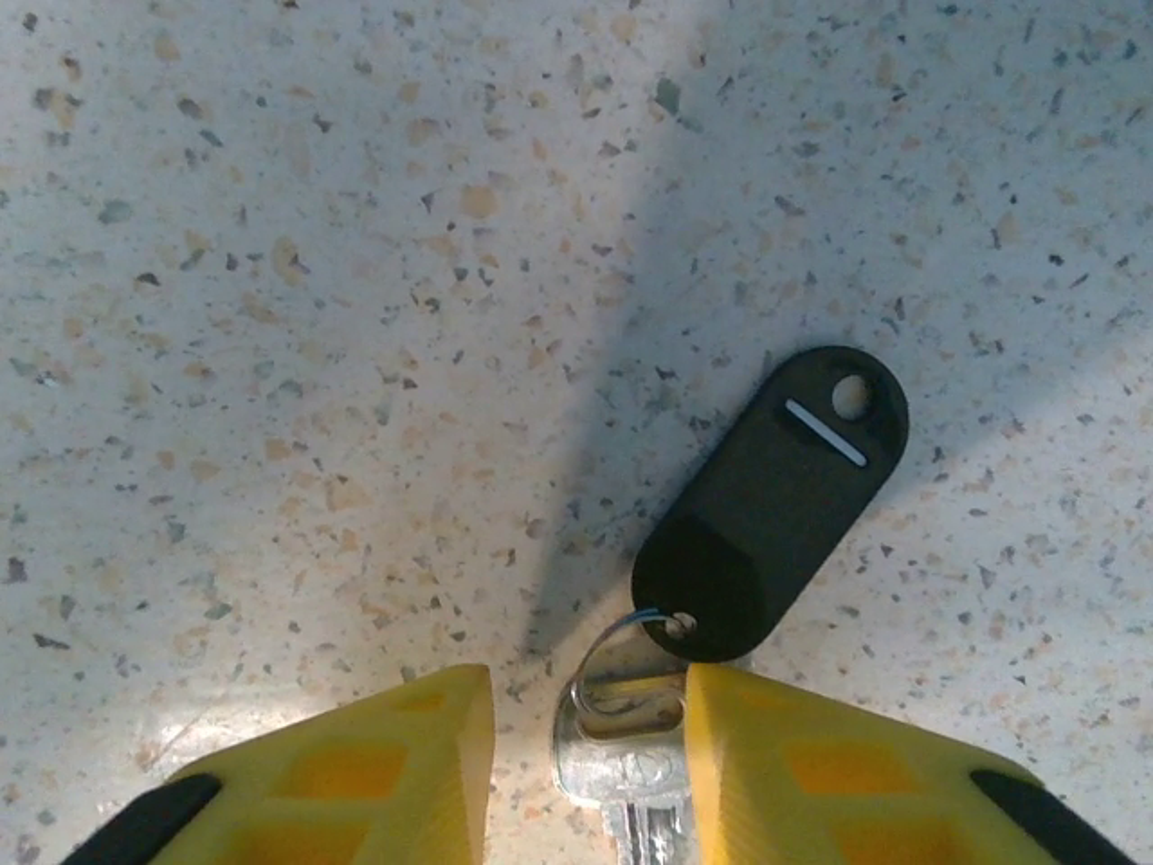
**how wide would u say the black oval fob is
Report lengths in centimetres. No need to be exact.**
2

**How far would I have to move to get from the black oval fob located at x=773, y=503 to the silver key located at x=622, y=755 in a straight line? Report lengths in centimetres. No need to be exact.**
4

**What size is the black oval fob along its longest edge? Report lengths in centimetres. No need to be exact.**
5

